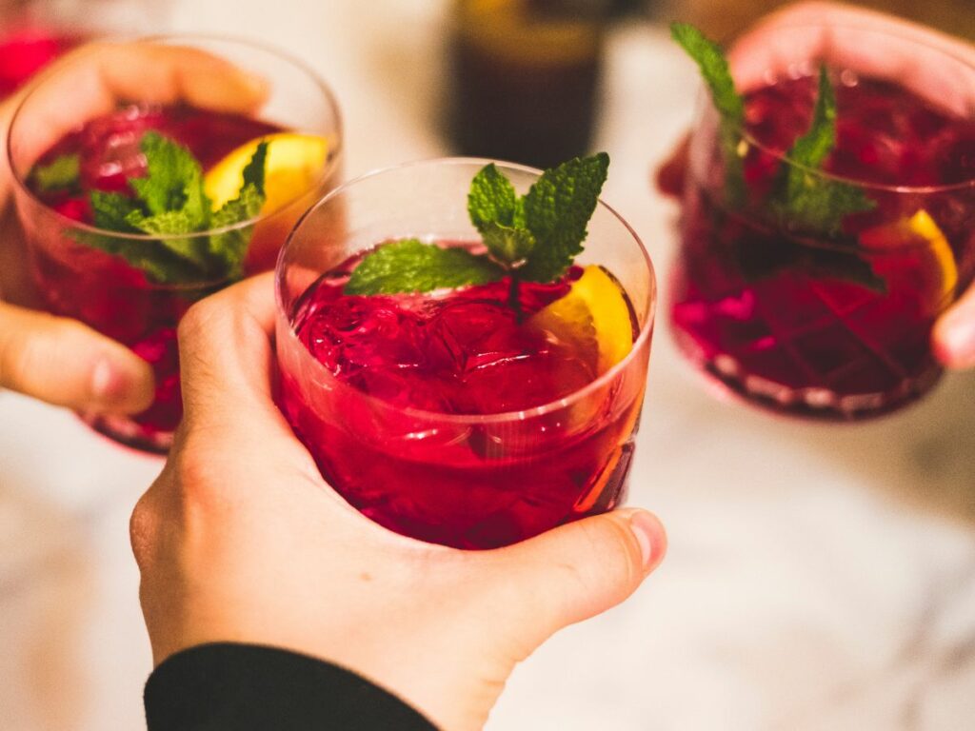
The drinking glass at (114, 277) is roughly 8 centimetres across.
Along its longest axis, the glass rim at (473, 417) measures 8 centimetres.
Going by longest dimension, the larger of the glass base at (809, 395) and the drinking glass at (114, 277) is the drinking glass.
Relative to the camera, the glass base at (809, 395) sits at a depth of 43 centimetres.
